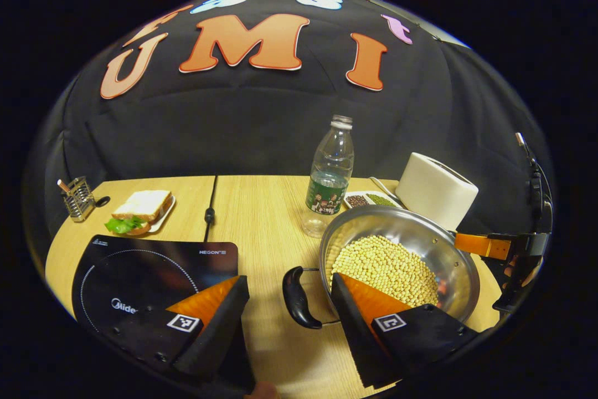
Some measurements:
Grasp planning: width of the bottle, in metres? Roughly is fine. Reply in plain English.
Answer:
0.06 meters wide.
How far is the bottle from me, looking through this camera, in metres? Roughly is fine. Reply in plain English.
Answer:
It's 0.25 meters away.
How far do you reckon the induction cooktop near (142,266) is from the pot near (419,244), in metres? Roughly is fine. Reply in plain English.
Answer:
It comes to 0.45 meters.
The sandwich plate — depth, in metres? Roughly is fine. Reply in plain English.
Answer:
Looks like 0.26 meters.
